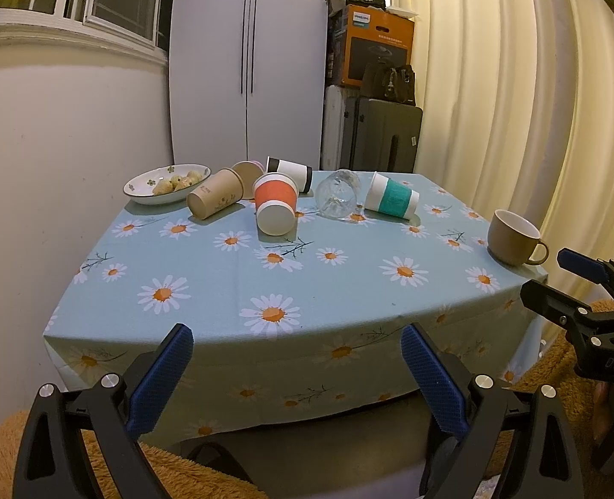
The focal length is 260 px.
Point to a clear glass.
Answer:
[339,193]

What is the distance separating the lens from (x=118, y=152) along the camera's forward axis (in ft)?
2.664

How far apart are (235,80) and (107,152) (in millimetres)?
989

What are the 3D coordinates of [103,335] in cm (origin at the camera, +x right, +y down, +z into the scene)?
(-21.3, 9.0, 20.5)

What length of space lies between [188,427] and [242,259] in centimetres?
27.4

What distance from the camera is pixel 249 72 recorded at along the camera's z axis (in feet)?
4.424

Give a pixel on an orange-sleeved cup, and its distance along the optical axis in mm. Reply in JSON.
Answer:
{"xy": [275, 205], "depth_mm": 358}

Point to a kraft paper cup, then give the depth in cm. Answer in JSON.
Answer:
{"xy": [215, 193], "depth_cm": 40.8}

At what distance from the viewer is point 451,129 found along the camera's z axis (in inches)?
43.33

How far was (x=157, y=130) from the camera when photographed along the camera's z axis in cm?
124.2

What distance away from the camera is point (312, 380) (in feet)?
0.971

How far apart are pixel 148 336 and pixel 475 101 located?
1.390 meters

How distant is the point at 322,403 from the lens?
34.7cm

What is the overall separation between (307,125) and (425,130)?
0.773m

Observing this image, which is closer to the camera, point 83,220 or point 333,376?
point 333,376

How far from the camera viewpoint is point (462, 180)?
1.108 meters

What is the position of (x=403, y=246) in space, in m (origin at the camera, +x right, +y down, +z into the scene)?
(0.149, -0.005, 0.386)

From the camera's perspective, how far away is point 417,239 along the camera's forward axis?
0.408 meters

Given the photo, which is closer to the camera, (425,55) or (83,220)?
(83,220)

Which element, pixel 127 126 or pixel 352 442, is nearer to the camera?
pixel 352 442

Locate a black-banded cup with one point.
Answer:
(291,171)
